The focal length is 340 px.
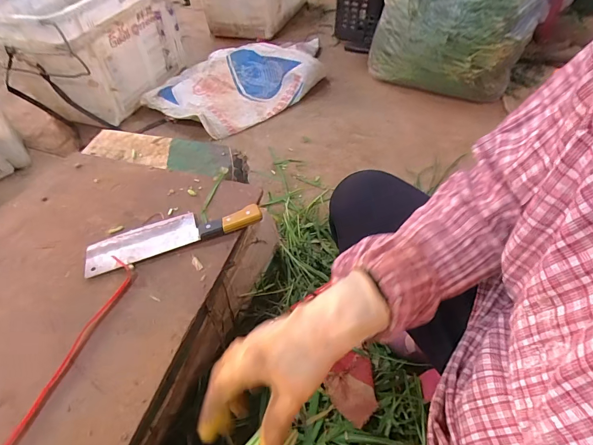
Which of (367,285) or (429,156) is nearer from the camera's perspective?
(367,285)

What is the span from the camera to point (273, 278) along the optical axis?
0.85m

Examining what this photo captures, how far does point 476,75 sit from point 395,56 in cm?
29.9

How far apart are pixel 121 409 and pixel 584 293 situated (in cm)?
44.7

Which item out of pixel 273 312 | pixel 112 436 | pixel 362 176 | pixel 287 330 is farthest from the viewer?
pixel 273 312

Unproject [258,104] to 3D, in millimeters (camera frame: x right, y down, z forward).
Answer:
(-150, -459, 1399)

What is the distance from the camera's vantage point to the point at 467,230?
32.6 cm

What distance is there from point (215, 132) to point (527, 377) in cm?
122.5

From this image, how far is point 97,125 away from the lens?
139.9 cm

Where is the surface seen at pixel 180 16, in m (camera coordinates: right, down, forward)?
(-0.641, -1.123, 1.974)

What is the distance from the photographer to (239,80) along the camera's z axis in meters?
1.46

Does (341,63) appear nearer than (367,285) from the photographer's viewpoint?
No

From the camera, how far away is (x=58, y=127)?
4.688 ft

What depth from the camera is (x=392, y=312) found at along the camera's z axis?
0.30m

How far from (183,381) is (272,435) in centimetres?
35.1

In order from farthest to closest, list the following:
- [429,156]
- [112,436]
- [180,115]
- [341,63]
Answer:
[341,63], [180,115], [429,156], [112,436]

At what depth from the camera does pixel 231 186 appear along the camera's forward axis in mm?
595

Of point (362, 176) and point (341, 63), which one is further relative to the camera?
point (341, 63)

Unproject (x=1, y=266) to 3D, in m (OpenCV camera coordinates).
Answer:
(-0.447, 0.069, 0.507)

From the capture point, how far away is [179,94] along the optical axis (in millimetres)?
1413

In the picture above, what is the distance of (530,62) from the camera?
1.43m

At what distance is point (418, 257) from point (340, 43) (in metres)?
1.65

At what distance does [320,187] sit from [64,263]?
2.553 ft
